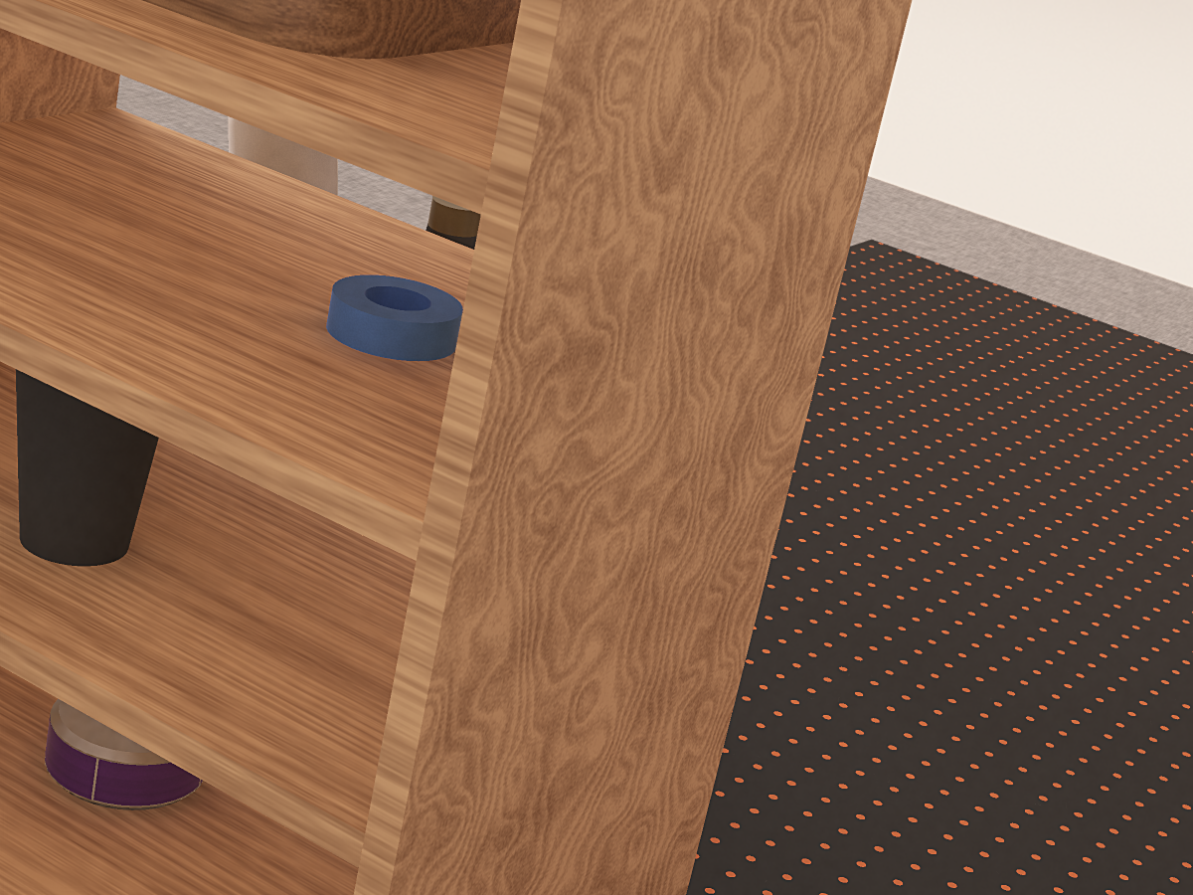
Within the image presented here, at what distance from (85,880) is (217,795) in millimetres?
110

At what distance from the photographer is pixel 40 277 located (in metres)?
1.041

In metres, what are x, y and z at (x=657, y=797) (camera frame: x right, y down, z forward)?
(0.031, 0.178, 1.144)

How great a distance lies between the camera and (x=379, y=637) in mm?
1090

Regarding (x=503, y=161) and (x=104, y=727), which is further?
(x=104, y=727)

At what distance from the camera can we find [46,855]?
111.8 cm

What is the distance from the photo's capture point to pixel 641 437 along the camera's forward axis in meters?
0.973

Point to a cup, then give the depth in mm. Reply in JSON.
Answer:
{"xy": [77, 476], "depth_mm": 1071}

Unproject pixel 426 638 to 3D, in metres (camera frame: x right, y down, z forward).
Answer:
(-0.068, 0.076, 0.888)

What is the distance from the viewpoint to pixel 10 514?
1.133m

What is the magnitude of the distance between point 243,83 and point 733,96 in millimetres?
202

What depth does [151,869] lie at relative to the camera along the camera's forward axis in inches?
44.28

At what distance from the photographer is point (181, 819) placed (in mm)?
1171

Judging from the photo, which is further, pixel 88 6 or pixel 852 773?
pixel 852 773

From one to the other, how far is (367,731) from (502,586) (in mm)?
133

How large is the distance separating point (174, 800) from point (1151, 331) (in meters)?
4.084

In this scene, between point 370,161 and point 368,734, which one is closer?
point 370,161

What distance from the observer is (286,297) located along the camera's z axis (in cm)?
108.3
